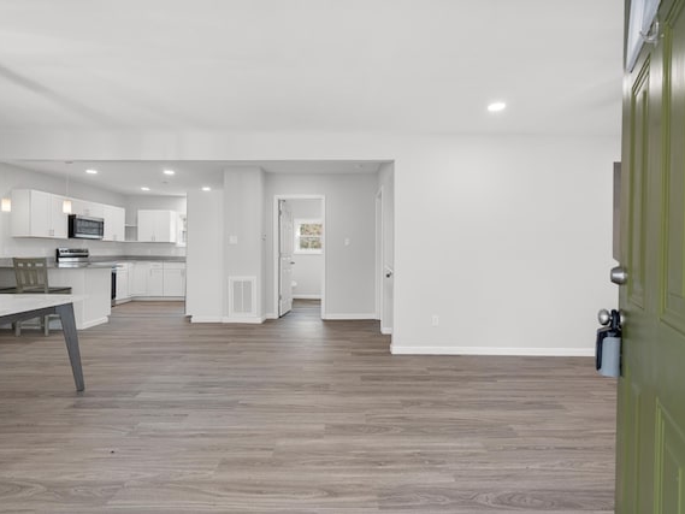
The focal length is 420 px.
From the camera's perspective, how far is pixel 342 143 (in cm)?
447

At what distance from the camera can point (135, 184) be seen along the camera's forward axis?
7810 millimetres

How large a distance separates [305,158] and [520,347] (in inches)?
121

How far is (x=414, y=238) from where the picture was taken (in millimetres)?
4464

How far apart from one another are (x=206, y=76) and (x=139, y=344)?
320 cm

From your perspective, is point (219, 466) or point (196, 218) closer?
point (219, 466)

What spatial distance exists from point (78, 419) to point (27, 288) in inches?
140

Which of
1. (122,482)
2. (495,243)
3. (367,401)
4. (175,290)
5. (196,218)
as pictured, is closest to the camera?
(122,482)

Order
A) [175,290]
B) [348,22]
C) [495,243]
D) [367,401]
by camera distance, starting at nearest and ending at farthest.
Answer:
[348,22]
[367,401]
[495,243]
[175,290]

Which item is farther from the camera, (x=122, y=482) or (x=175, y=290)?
(x=175, y=290)

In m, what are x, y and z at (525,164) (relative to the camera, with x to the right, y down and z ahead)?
(1.93, -0.98, 4.41)

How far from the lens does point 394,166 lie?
4519 mm

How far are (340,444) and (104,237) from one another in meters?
7.56

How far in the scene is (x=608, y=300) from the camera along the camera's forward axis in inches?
174

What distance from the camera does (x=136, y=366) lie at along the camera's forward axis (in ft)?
12.8

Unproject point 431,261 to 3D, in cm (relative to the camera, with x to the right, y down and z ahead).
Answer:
(96, 5, 447)

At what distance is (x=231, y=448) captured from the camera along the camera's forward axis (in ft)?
7.56

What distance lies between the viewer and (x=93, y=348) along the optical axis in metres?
4.59

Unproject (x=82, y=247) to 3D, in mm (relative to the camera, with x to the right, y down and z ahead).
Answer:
(-5001, -186, 8031)

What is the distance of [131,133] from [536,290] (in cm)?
464

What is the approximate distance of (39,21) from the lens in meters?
2.33

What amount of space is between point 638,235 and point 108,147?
16.0ft

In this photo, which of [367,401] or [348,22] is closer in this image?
[348,22]
